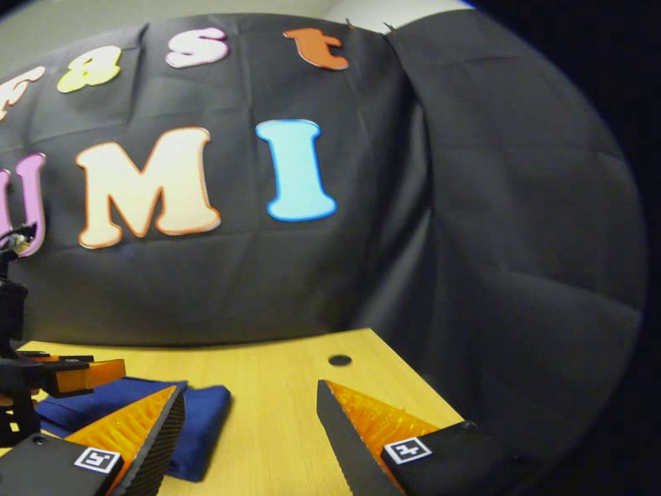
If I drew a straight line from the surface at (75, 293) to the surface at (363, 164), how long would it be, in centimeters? It comes to 89.9 centimeters.
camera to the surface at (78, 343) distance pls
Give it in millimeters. Approximately 483 millimeters.
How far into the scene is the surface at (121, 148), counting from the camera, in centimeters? The depth is 49.5 centimeters.
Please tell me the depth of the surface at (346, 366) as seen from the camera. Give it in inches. Roughly 21.1 inches from the viewpoint.
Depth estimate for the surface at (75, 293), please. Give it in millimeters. 471 millimeters.
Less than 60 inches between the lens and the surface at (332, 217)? Yes
